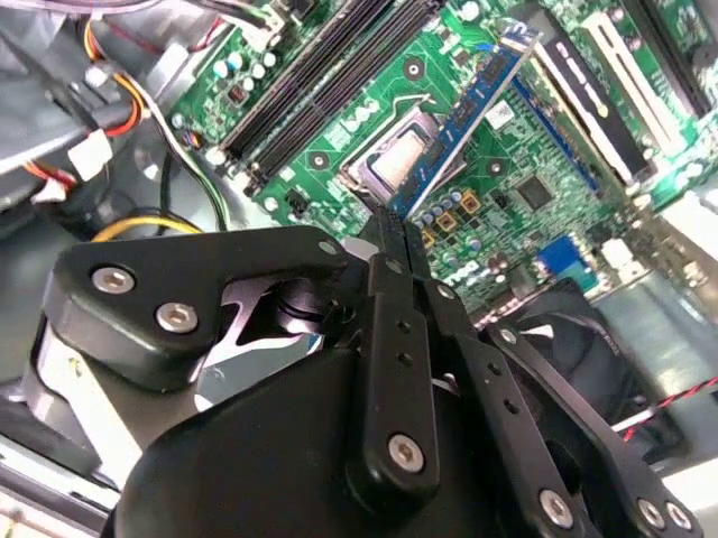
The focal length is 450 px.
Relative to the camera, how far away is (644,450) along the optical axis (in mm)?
176

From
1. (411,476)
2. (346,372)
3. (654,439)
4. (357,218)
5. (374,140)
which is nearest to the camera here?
(411,476)

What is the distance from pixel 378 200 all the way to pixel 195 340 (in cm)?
21.4

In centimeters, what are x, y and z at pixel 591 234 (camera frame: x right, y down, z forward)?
(14.8, -1.9, 27.9)

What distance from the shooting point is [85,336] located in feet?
0.228

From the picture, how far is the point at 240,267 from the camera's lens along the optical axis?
9.3 centimetres

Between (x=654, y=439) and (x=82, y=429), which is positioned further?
(x=654, y=439)

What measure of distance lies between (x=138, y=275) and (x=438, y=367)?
0.224 feet

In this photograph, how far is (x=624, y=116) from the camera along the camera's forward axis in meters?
0.246

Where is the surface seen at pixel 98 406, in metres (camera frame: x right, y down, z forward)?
(-0.041, 0.022, 0.070)

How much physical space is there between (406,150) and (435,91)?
0.117 ft

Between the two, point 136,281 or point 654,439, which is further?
point 654,439

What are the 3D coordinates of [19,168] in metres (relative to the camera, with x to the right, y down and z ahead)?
(-0.171, -0.049, 0.223)

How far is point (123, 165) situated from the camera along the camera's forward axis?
288 mm

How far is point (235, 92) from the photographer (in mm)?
245

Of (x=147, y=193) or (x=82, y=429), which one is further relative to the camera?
(x=147, y=193)

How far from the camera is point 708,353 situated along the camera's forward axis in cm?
19.5

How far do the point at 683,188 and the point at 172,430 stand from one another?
0.310m

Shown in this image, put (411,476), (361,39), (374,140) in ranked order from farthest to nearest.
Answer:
1. (374,140)
2. (361,39)
3. (411,476)

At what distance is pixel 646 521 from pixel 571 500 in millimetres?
19

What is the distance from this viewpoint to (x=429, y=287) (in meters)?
0.129

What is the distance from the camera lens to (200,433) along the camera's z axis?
0.061 metres

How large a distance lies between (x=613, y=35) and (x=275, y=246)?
211mm
